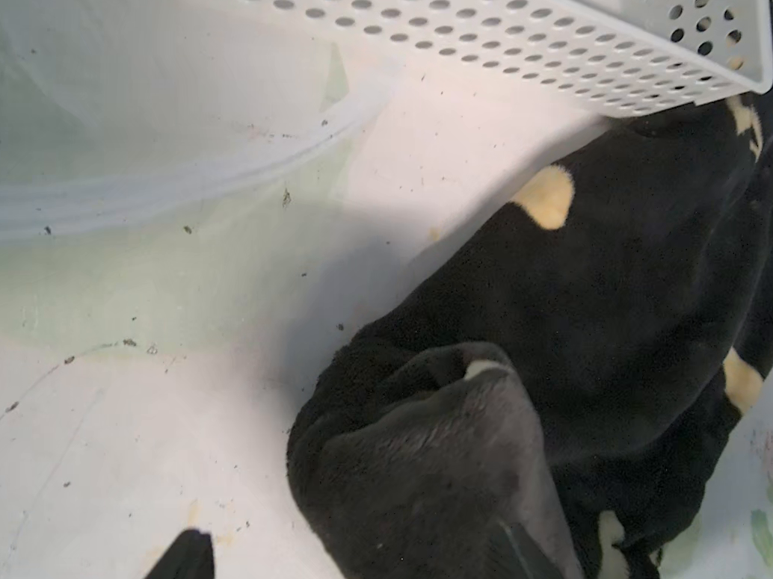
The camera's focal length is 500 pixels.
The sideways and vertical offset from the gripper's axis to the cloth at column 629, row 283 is 6.5 inches to the right and 2.9 inches down.
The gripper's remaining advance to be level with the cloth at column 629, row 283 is 7.7 inches.
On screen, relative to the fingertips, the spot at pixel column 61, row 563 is lower.
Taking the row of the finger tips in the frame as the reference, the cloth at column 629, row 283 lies above it.
